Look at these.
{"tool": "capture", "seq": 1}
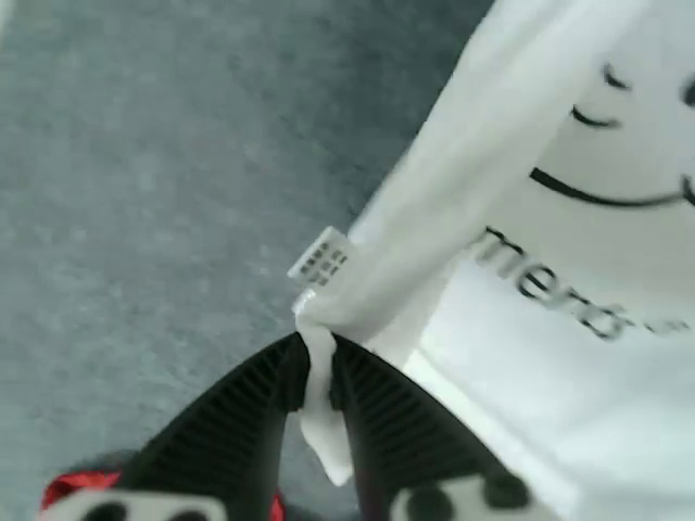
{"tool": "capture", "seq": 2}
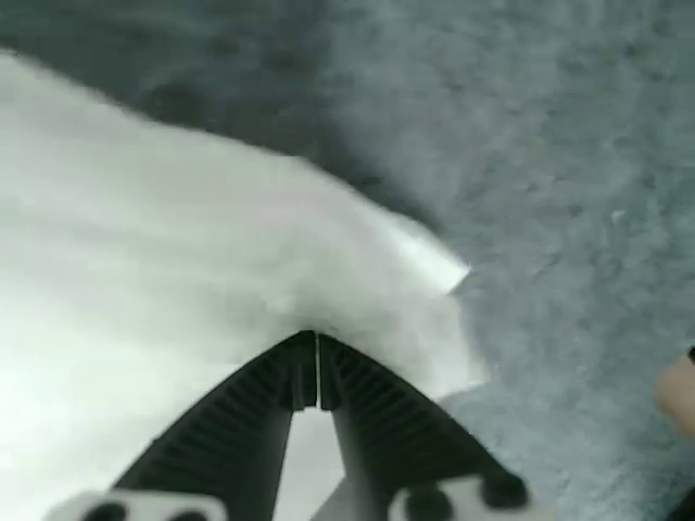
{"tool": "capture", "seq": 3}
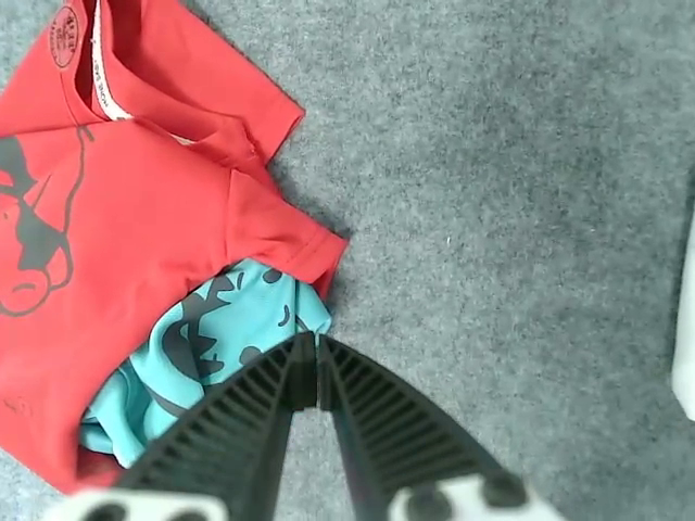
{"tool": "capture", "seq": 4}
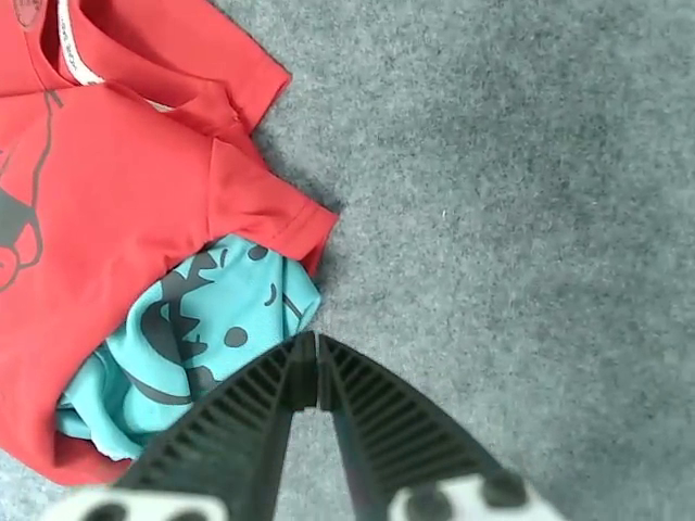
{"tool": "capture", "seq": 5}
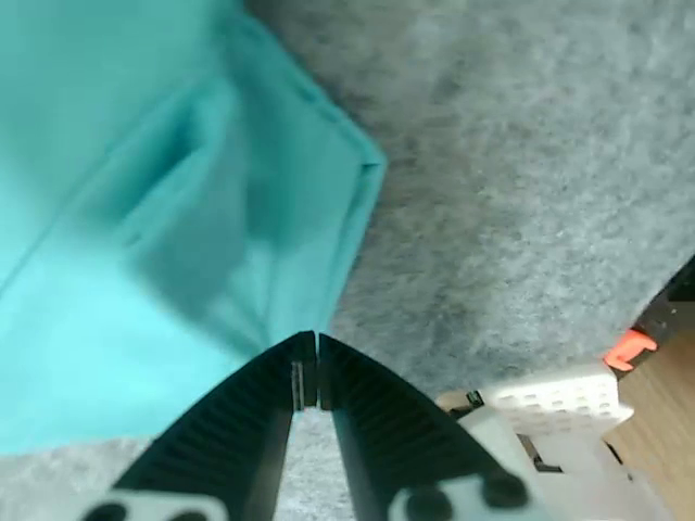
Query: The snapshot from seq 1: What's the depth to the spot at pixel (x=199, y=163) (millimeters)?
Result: 220 millimeters
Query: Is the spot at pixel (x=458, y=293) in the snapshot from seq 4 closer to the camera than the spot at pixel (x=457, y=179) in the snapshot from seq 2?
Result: Nope
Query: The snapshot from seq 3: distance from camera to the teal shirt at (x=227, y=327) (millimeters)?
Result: 235 millimeters
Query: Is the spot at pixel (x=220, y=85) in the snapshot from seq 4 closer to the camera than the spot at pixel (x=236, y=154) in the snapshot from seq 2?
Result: Nope
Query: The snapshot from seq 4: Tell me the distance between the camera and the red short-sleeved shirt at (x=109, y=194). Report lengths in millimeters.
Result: 212 millimeters
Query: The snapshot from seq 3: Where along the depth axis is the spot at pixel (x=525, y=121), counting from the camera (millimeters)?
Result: 253 millimeters
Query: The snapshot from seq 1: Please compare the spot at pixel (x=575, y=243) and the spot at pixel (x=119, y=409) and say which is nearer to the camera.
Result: The spot at pixel (x=575, y=243)
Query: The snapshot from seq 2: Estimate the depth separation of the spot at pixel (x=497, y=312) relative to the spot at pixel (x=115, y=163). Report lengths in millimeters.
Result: 28 millimeters
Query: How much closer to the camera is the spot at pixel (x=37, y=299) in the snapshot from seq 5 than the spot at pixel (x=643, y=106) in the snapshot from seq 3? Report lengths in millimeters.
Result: 120 millimeters
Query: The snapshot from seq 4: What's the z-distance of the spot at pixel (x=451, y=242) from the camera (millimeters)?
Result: 249 millimeters
